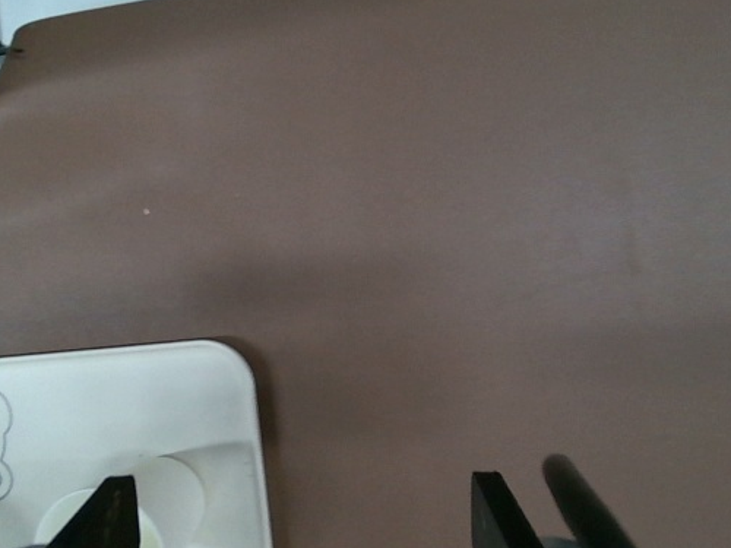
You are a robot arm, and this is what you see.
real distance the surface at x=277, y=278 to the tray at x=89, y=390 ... 15 cm
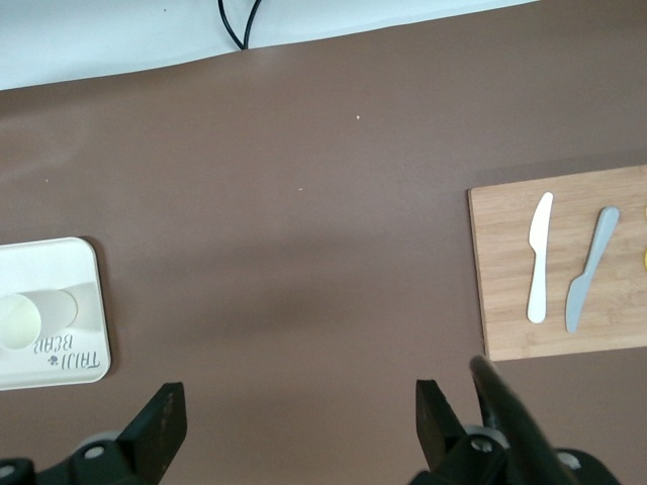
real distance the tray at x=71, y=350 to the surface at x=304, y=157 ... 46 cm
